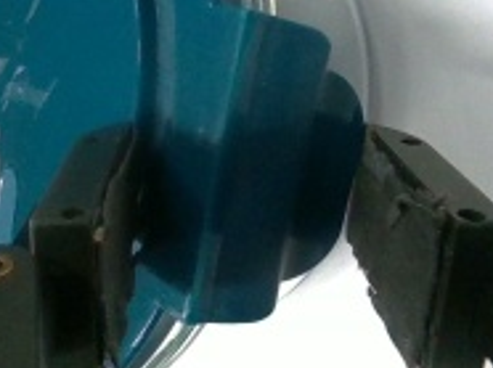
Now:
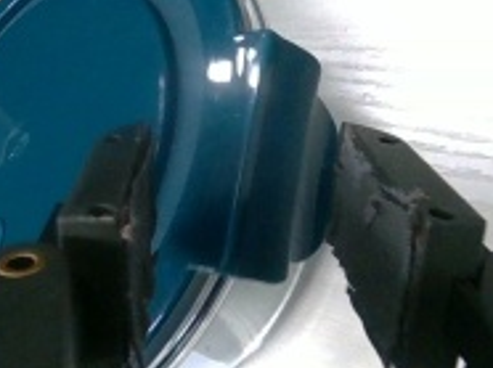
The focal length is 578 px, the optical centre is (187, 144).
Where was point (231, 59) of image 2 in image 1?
moved
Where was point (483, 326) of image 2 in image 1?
on the gripper
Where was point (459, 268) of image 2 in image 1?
on the gripper
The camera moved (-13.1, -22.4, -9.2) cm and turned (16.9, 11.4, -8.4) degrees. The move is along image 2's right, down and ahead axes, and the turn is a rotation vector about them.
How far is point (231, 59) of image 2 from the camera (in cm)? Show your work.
Same point in image 1: it moved, so can't triangulate
Depth ≈ 10.3 cm
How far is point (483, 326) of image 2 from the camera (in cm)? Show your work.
Same point in image 1: it moves with the camera, so can't triangulate
Depth ≈ 6.4 cm
